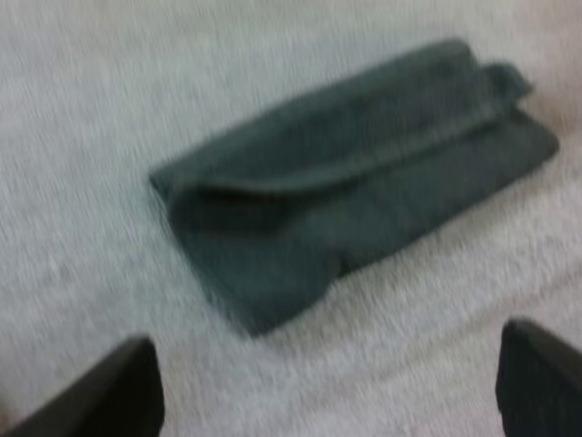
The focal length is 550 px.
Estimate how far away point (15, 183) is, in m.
0.322
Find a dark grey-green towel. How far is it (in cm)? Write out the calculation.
Position in the image: (314, 190)
Opposite edges: (315, 92), (400, 247)
Apparent size = sqrt((400 - 315)^2 + (247 - 92)^2) = 177 px
Actual size ≈ 12.8 cm
Depth = focal length * actual size / apparent size = 550 * 12.8 / 177 = 39.8 cm
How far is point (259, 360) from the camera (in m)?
0.325
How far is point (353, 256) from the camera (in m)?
0.364
